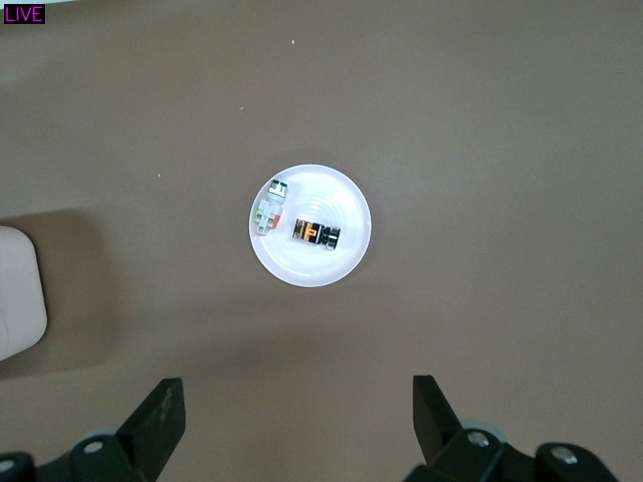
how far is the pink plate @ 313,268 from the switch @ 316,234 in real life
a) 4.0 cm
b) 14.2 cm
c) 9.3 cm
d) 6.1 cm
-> d
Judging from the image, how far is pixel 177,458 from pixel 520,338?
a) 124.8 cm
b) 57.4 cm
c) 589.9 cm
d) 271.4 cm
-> b
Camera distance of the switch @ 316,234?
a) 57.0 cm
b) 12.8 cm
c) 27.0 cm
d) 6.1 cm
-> a
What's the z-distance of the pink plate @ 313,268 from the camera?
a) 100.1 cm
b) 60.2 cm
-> b
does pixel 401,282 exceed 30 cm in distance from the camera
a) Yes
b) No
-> a
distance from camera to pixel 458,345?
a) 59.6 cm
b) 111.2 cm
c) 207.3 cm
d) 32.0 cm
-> a
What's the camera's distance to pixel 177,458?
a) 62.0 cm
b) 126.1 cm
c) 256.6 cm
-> a
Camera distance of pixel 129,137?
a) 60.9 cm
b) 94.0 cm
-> a
